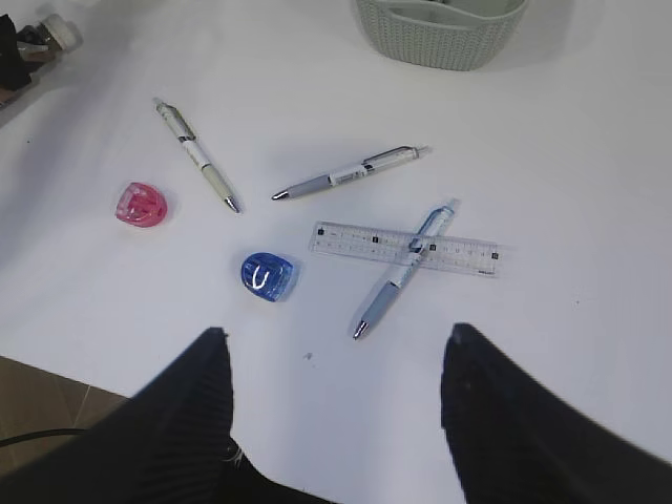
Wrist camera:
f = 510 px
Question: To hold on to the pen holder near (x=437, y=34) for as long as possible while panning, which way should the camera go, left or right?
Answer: Right.

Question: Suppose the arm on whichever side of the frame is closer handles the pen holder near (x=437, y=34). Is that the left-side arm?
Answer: No.

